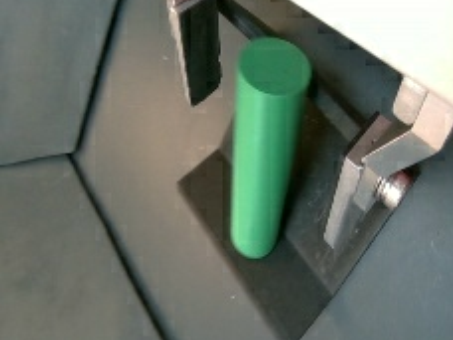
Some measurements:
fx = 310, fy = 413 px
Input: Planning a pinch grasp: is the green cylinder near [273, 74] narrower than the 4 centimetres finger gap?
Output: Yes.
